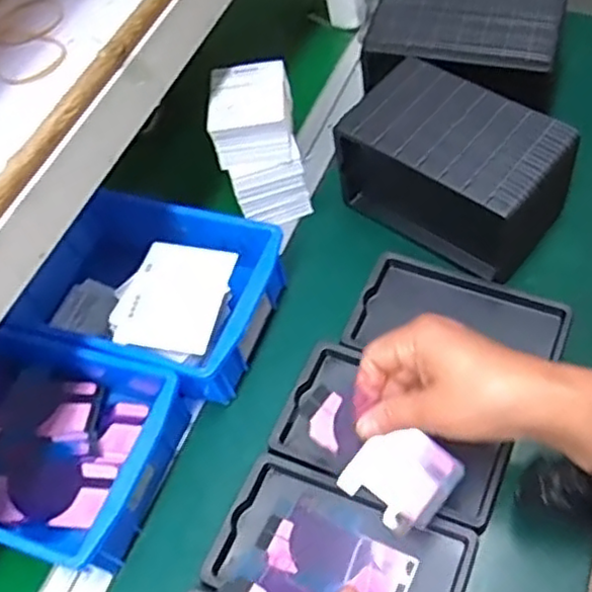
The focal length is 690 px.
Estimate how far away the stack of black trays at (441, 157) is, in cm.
56.4
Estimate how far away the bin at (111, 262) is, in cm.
53.6
